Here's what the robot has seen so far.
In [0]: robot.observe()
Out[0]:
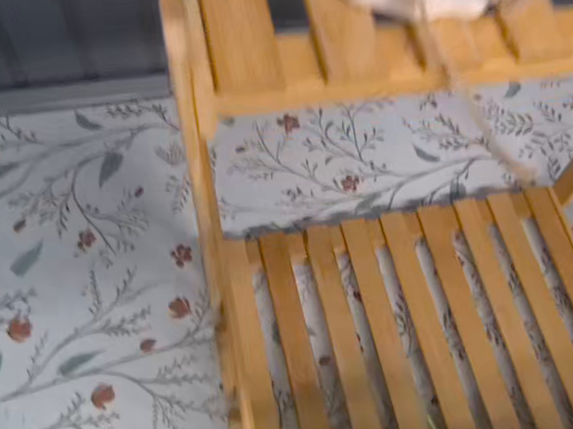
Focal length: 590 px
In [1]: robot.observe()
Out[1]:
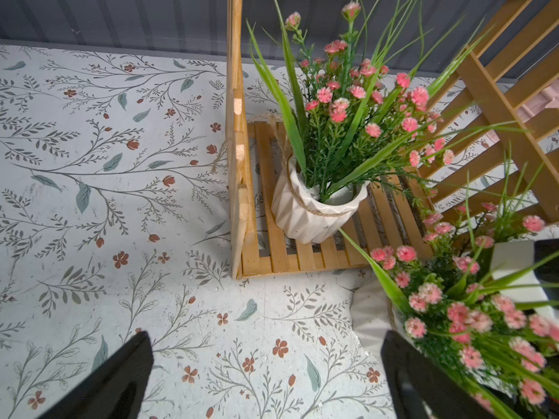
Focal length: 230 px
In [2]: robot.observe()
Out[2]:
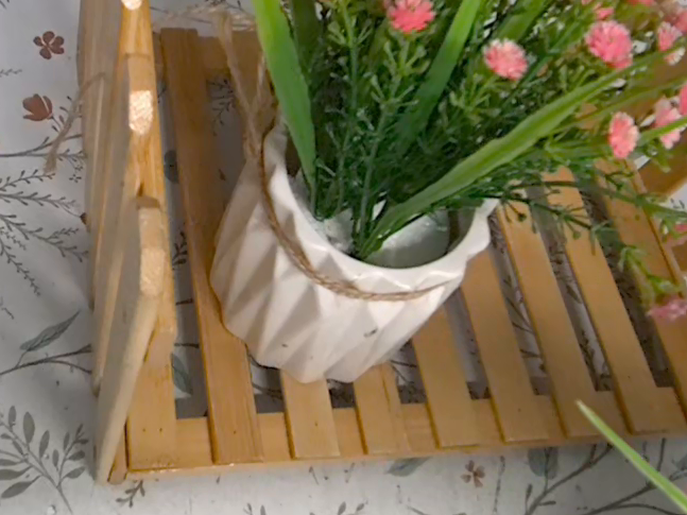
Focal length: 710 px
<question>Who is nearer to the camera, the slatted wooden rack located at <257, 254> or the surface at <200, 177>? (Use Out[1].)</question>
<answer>the slatted wooden rack located at <257, 254></answer>
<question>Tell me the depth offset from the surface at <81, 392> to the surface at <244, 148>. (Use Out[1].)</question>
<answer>75 millimeters</answer>
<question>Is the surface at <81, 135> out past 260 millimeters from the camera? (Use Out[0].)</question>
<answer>yep</answer>
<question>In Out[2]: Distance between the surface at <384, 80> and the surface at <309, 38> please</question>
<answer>38 millimeters</answer>
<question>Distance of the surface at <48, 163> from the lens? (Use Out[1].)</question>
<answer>276 millimeters</answer>
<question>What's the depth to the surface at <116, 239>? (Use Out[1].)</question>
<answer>259 millimeters</answer>
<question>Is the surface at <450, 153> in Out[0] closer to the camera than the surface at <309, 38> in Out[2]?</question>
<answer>nope</answer>
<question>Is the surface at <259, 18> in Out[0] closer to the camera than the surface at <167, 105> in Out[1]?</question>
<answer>yep</answer>
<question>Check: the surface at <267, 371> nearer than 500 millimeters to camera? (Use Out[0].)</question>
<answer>yep</answer>
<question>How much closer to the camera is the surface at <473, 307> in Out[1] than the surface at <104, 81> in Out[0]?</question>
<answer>374 millimeters</answer>
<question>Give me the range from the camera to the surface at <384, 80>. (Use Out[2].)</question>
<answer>199 millimeters</answer>
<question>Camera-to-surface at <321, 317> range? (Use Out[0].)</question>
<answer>431 millimeters</answer>
